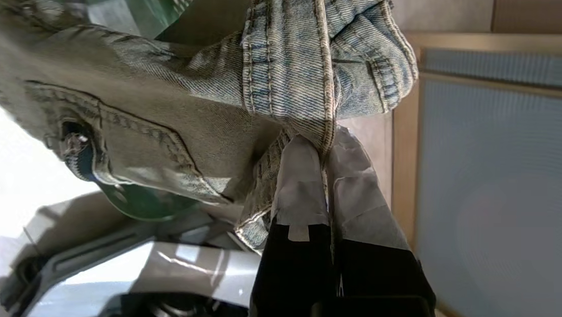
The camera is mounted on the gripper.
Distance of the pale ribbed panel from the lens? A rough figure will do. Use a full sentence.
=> The pale ribbed panel sits 33 inches from the camera.
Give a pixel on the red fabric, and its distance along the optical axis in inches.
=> I don't see any red fabric in this image.
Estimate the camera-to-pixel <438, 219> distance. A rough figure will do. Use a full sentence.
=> The camera is separated from pixel <438, 219> by 43 inches.
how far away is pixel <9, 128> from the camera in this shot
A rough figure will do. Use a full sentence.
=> In this image, the depth of pixel <9, 128> is roughly 24 inches.
